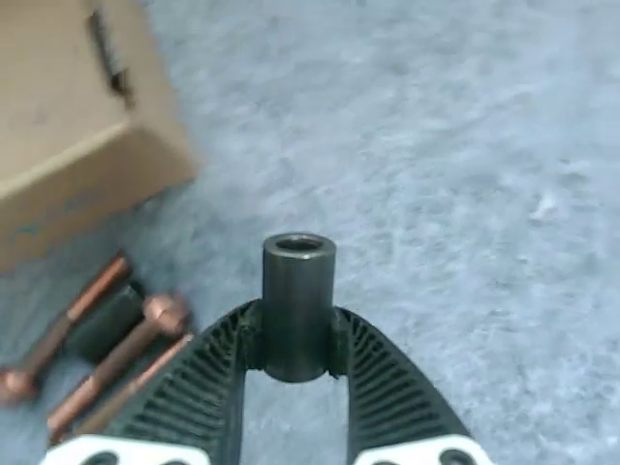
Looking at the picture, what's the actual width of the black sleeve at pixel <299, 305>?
~19 mm

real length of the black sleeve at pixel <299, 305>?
~39 mm

